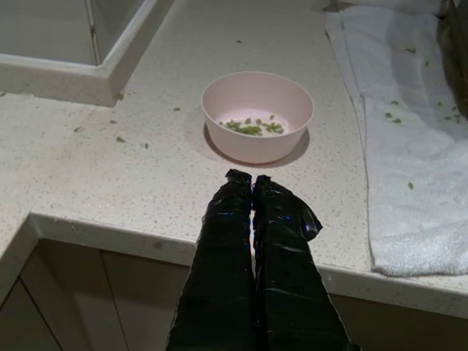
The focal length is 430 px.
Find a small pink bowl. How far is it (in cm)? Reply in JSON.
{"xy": [256, 95], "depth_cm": 49.6}
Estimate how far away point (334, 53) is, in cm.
60.3
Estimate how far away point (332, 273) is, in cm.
37.5
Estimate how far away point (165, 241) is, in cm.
39.0
